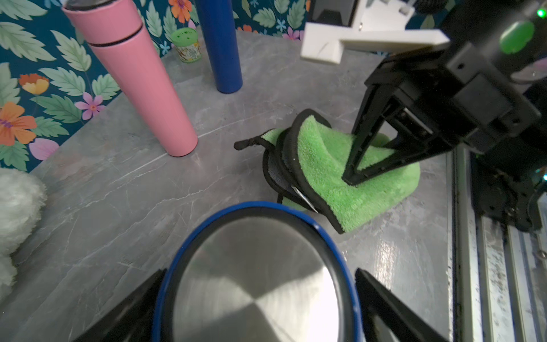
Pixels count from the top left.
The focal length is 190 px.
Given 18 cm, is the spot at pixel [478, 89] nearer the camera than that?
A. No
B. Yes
B

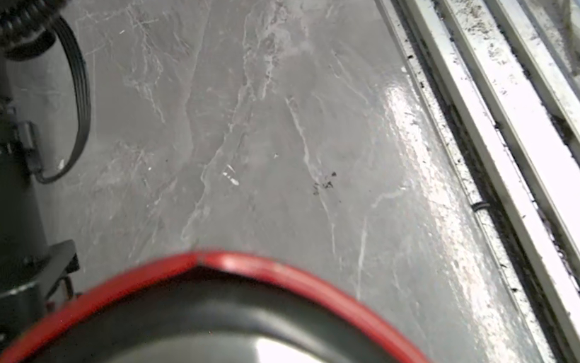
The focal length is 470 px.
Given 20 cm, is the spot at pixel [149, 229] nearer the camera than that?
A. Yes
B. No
B

